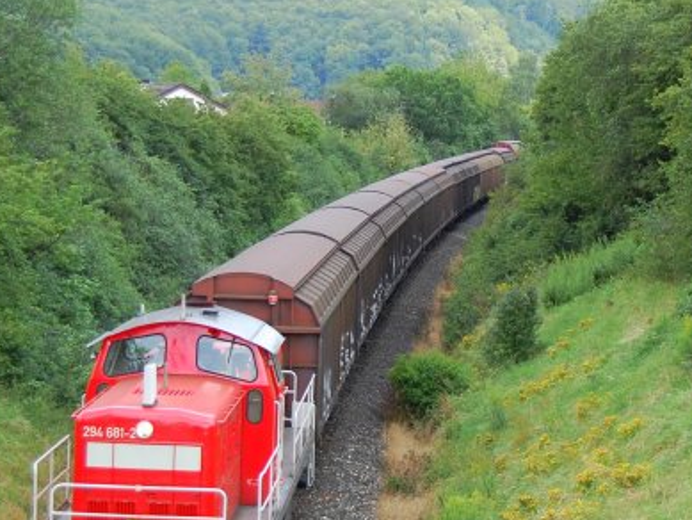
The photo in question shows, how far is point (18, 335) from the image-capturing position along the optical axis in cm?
2276

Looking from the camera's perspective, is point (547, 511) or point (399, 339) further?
point (399, 339)

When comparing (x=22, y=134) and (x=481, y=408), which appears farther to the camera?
(x=22, y=134)

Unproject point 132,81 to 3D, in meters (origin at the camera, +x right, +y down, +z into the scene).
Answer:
(-7.79, -6.52, 45.23)

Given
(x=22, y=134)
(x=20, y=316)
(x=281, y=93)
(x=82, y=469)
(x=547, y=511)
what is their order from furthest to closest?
(x=281, y=93)
(x=22, y=134)
(x=20, y=316)
(x=547, y=511)
(x=82, y=469)

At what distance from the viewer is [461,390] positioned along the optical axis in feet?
83.8

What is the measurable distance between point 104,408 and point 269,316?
225 inches

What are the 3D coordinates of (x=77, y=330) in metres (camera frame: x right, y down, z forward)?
(-5.71, 1.50, 26.22)

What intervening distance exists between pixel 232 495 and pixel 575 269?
1999 centimetres

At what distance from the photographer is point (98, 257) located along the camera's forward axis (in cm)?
2993

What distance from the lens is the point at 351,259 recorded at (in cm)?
2506

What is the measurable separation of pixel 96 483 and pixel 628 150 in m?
23.6

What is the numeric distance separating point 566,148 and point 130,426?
1082 inches

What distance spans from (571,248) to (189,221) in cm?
1218

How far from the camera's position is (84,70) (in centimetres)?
4146

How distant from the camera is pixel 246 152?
48.7 metres

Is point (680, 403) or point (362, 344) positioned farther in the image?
point (362, 344)

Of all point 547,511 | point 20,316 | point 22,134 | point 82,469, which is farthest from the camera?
point 22,134

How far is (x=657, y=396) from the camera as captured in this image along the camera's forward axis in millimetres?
18552

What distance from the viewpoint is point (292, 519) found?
59.4 feet

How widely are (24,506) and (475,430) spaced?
818 cm

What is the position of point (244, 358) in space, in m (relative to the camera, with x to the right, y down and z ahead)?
(-1.23, 1.20, 14.89)

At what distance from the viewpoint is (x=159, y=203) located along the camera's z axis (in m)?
37.7
